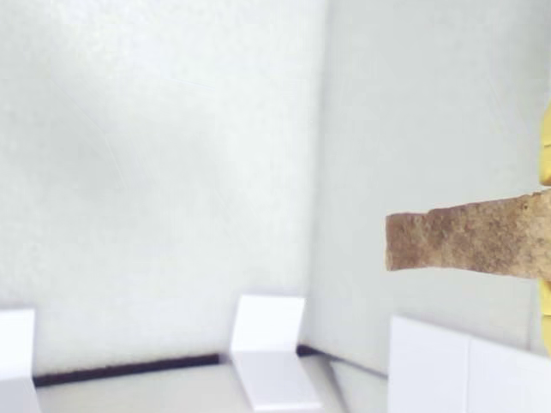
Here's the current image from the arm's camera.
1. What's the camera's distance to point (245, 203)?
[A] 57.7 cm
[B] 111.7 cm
A
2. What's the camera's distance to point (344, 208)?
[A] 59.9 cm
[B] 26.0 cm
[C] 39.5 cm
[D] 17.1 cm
A
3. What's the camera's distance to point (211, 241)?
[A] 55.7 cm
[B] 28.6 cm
A
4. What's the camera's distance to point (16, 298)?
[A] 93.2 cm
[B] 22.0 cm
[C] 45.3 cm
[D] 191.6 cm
C
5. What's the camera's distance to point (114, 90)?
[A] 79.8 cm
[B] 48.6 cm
B
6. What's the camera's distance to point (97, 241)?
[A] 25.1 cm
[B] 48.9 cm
B
